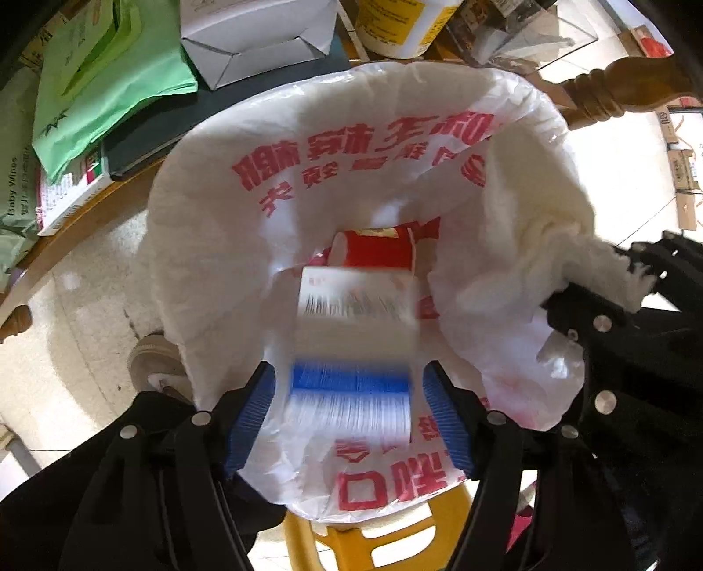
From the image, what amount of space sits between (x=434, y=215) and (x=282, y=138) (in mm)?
187

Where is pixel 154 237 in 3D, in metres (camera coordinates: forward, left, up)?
(0.079, 0.072, 0.022)

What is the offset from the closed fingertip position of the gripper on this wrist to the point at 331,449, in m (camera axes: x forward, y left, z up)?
(0.044, 0.012, -0.078)

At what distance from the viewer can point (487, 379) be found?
188 mm

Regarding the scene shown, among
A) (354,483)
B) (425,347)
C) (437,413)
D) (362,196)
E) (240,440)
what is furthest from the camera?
(425,347)

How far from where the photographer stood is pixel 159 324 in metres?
0.299

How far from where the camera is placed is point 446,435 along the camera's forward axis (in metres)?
0.082

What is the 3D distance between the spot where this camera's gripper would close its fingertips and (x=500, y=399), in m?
0.128

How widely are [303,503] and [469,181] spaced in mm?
244

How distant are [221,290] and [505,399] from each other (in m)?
0.197

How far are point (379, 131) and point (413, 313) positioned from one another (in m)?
0.094

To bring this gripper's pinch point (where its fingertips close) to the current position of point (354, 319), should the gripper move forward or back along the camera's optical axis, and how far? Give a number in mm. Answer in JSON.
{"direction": "back", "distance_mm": 23}

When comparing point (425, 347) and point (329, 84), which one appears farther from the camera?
point (425, 347)

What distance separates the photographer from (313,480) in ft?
0.457

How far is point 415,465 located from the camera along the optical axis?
150 millimetres

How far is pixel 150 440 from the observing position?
62 millimetres

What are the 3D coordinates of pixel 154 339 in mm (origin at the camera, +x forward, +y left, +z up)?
(273, 244, -55)

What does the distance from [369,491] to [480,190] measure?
0.747 ft

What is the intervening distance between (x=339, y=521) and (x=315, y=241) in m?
0.225

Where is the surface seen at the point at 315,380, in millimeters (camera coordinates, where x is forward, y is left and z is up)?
(104, 13, -34)

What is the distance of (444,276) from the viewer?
24.8 cm

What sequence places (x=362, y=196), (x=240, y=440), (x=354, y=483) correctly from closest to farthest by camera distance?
1. (x=240, y=440)
2. (x=354, y=483)
3. (x=362, y=196)

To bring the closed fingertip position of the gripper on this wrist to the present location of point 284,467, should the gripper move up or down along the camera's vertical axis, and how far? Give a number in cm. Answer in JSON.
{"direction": "down", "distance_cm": 5.3}

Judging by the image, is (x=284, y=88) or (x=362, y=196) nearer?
(x=284, y=88)

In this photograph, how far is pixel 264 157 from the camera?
4.46 inches

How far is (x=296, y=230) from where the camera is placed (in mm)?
207
